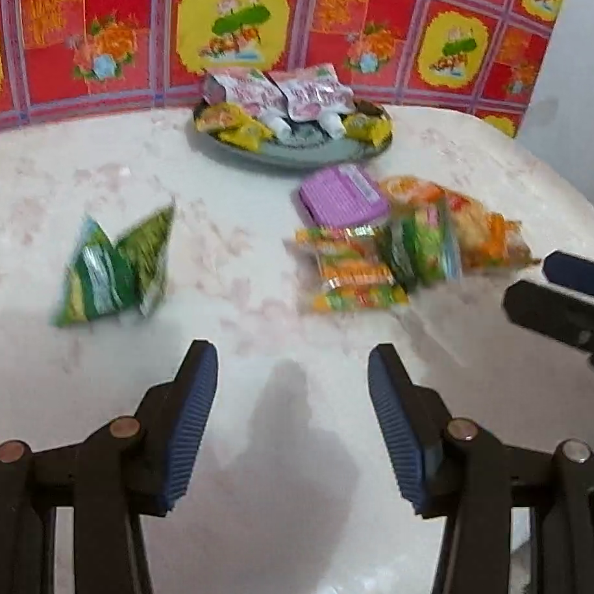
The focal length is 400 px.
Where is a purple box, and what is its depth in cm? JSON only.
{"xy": [339, 195], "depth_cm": 25.1}
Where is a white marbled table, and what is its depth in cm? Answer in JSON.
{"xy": [46, 390], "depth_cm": 14.4}
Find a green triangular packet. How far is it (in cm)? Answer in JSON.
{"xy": [118, 271], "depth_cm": 16.5}
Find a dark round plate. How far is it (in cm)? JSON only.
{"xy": [241, 151], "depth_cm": 27.6}
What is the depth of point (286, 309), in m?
0.200
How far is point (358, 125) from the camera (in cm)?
33.8
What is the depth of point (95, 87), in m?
0.339
